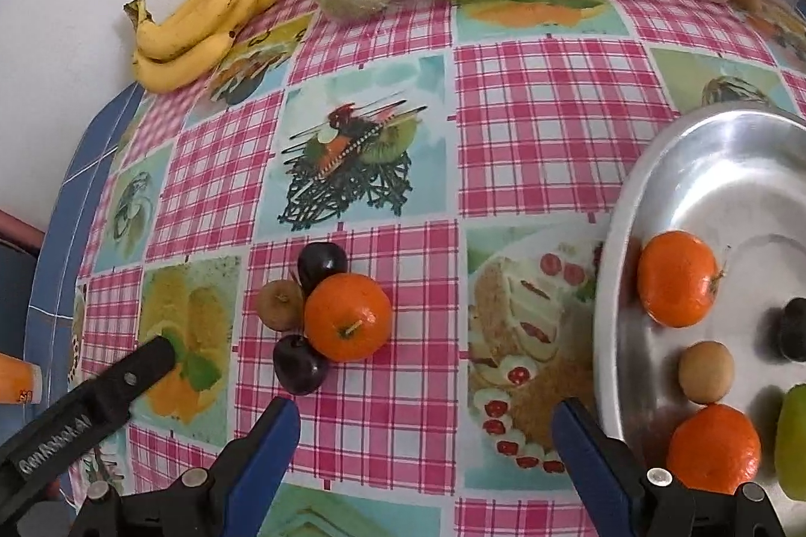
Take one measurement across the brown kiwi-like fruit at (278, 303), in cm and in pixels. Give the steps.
True size ≈ 2.5 cm
Opposite edges: (277, 279), (280, 332)
Size in the image = √((280 − 277)² + (332 − 279)²) = 53 px
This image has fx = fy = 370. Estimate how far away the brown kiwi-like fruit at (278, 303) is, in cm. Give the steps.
Depth = focal length × true size / size in the image = 370 × 2.5 / 53 = 17.5 cm
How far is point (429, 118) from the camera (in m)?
0.187
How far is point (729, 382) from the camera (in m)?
0.103
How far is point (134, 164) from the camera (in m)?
0.281
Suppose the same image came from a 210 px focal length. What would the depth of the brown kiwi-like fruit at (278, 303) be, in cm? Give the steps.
Depth = focal length × true size / size in the image = 210 × 2.5 / 53 = 9.9 cm
